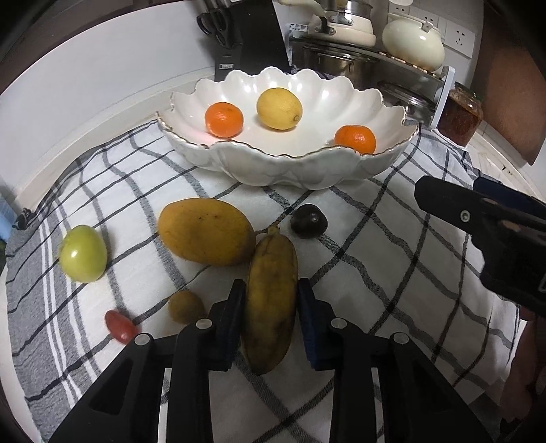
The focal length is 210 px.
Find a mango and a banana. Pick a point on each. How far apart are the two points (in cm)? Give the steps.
Mango: pixel (206, 232), depth ~ 12.8 cm
Banana: pixel (271, 300), depth ~ 10.0 cm
Offset in the image plane ~ 5.2 cm
Depth offset = 12.8 - 10.0 = 2.8 cm
Straight-line distance = sqrt(offset in the image plane**2 + depth offset**2) = sqrt(5.2**2 + 2.8**2) = 5.9 cm
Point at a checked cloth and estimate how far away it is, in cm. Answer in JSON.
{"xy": [375, 272], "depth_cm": 14.5}
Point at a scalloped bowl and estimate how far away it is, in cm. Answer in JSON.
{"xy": [307, 170], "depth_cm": 13.4}
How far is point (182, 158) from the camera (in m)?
0.230
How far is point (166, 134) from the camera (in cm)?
13.8
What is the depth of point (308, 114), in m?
0.283
